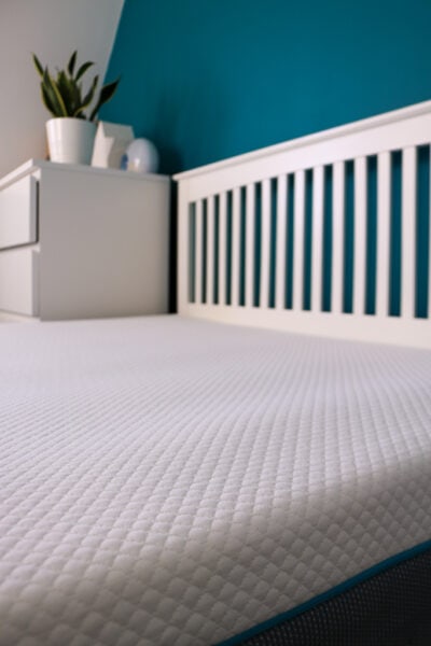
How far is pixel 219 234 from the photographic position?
1878 millimetres

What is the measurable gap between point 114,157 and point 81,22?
0.77 m

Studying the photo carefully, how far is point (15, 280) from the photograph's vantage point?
6.58ft

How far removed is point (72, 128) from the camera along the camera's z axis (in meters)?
2.03

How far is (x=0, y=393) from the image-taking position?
0.65m

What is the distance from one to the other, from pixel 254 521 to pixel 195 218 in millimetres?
1713

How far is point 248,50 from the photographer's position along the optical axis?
181 cm

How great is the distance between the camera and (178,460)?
0.43 meters

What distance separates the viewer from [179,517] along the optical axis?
0.33 meters

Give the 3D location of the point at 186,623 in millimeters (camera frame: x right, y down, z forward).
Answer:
(-14, 153, 294)

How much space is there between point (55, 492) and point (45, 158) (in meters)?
2.48

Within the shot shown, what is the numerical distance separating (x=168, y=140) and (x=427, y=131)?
1263mm

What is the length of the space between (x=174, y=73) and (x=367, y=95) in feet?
3.32

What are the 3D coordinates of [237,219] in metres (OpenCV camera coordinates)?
(0.07, -0.31, 1.73)

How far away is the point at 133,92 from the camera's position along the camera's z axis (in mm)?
2453

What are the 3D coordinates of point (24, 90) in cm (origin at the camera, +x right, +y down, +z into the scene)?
(-82, -99, 248)

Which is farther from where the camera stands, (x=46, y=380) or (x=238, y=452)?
(x=46, y=380)

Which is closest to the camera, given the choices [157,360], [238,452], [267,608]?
[267,608]

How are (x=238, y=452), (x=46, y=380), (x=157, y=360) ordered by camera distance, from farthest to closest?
(x=157, y=360) → (x=46, y=380) → (x=238, y=452)

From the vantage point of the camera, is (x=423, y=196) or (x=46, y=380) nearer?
(x=46, y=380)

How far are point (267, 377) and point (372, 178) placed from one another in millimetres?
831

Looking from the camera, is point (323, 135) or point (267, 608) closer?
point (267, 608)

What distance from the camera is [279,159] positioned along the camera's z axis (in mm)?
1558
